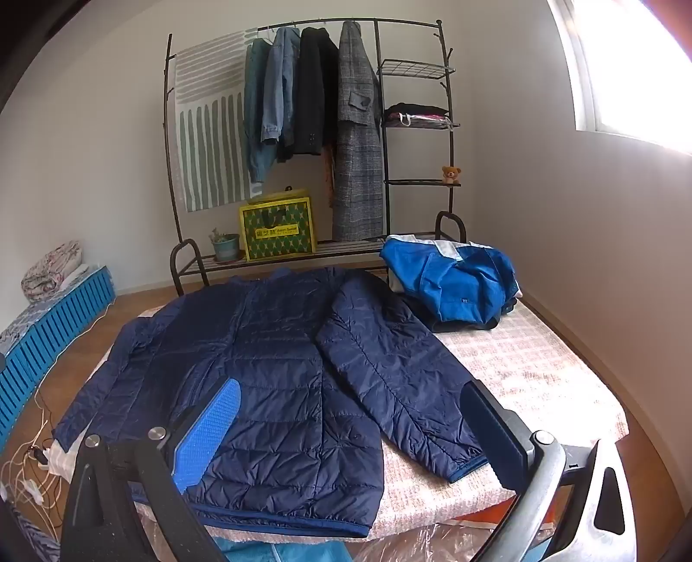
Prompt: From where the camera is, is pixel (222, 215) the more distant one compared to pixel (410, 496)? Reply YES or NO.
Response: YES

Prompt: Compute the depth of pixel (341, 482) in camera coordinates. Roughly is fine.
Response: 25 cm

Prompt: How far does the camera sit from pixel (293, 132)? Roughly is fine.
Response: 86 cm

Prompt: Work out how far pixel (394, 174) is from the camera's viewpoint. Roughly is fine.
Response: 148 cm

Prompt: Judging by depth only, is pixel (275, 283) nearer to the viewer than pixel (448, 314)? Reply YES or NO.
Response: NO

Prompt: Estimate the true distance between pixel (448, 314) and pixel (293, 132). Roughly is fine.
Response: 85 cm

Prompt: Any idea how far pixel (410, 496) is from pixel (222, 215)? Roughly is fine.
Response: 172 cm

